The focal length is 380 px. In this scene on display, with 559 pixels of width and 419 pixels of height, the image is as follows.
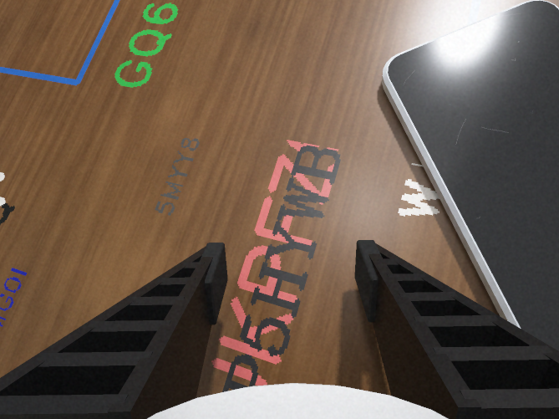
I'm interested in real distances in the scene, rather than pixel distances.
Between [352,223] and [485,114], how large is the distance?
6.3 centimetres

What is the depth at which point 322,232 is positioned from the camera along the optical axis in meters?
0.148

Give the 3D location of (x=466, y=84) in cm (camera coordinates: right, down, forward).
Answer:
(7.1, -4.7, 14.5)

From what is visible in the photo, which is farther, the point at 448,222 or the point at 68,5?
the point at 68,5

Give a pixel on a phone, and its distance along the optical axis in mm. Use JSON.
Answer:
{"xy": [509, 158], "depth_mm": 133}

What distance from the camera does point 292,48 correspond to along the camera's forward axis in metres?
0.177

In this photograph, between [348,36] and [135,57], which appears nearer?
[348,36]

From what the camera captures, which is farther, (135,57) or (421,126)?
(135,57)

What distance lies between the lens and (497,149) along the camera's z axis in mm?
135

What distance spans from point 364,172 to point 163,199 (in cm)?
8.6

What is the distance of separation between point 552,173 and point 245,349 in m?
0.123

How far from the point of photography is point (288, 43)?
0.179 metres

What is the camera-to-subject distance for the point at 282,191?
15.7cm

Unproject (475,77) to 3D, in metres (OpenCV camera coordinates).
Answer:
(0.074, -0.050, 0.145)

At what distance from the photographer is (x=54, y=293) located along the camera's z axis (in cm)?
16.4

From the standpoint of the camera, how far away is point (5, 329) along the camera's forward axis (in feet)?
0.538

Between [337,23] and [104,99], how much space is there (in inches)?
4.64

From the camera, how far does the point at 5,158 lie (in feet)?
0.634
